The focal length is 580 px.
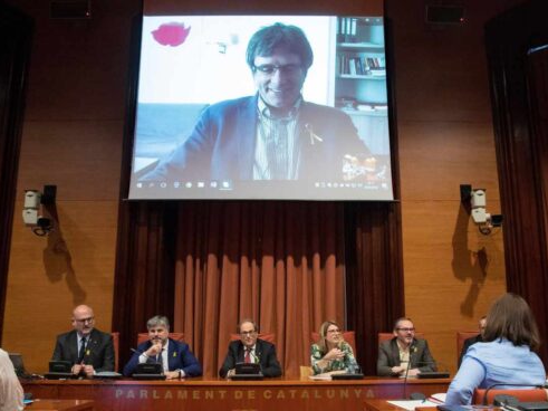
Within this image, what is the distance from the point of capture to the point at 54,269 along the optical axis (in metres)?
5.69

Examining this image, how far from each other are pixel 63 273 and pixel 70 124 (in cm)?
150

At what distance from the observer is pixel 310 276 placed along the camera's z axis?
5598 millimetres

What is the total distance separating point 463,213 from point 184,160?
9.07 ft

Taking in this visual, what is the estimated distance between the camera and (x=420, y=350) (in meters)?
4.66

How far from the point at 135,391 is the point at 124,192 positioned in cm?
253

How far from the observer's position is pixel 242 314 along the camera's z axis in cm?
550

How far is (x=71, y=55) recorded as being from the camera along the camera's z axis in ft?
20.3

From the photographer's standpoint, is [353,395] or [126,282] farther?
[126,282]

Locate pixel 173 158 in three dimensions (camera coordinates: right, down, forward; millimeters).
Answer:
(-938, -445, 5499)

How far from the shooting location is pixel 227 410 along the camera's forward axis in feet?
11.9

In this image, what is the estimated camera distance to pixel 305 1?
5913mm

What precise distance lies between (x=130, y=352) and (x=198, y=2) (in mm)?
3481

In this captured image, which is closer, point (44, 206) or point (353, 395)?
point (353, 395)

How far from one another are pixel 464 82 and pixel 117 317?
13.7 feet

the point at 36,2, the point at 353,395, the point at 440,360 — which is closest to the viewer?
the point at 353,395

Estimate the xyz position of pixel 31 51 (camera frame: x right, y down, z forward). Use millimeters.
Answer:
(-2521, -1602, 6207)

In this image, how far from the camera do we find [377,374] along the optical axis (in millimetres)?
4836

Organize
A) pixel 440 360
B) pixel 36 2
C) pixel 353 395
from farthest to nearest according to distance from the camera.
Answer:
pixel 36 2 > pixel 440 360 > pixel 353 395

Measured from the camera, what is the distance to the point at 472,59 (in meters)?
6.00

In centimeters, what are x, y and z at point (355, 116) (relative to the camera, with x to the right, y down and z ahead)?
(78, -85, 553)

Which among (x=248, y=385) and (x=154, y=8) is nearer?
(x=248, y=385)

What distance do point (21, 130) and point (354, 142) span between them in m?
3.36
